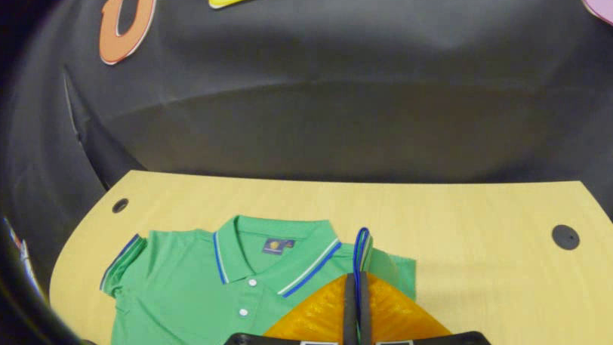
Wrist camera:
Taking depth into account, the point at (499, 44) and the point at (186, 18) are 47.9 centimeters apart.
The point at (426, 125) lies at a distance from the shirt at (187, 303) of about 41.4 centimeters.
The point at (198, 76) and the point at (463, 143) sit about 44.0 centimeters from each other.
